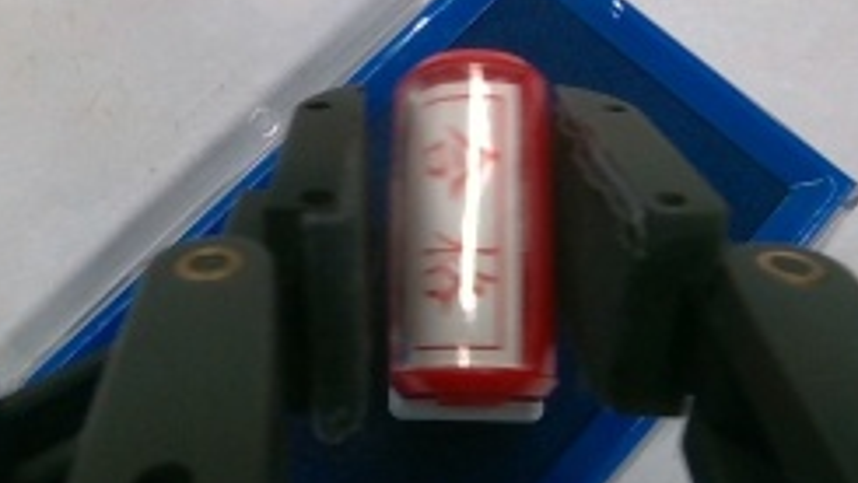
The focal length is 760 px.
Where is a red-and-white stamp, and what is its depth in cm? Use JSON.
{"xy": [471, 232], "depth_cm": 10.0}
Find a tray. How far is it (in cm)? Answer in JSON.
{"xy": [716, 120], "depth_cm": 14.2}
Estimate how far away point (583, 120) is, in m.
0.10
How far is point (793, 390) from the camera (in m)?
0.06
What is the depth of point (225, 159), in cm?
15.9
